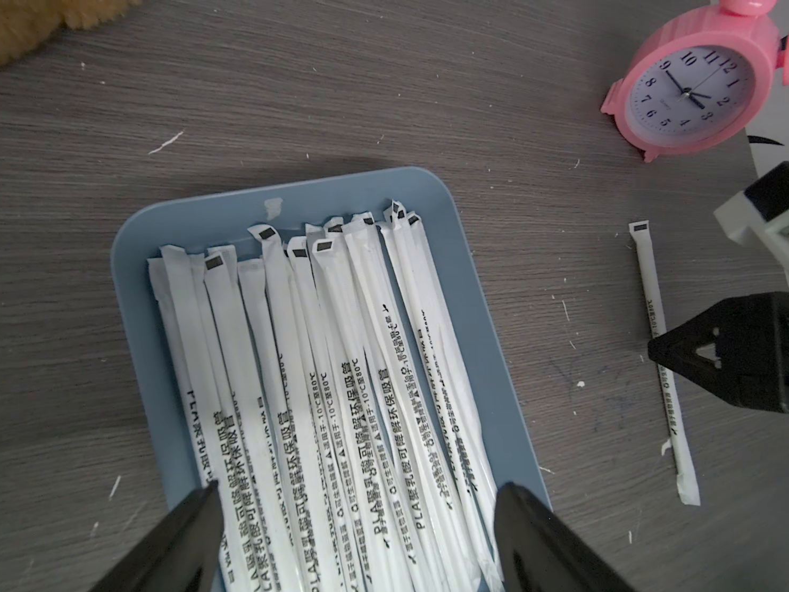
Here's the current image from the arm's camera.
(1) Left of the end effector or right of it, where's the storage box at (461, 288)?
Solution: right
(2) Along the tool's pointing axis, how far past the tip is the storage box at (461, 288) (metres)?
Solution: 0.151
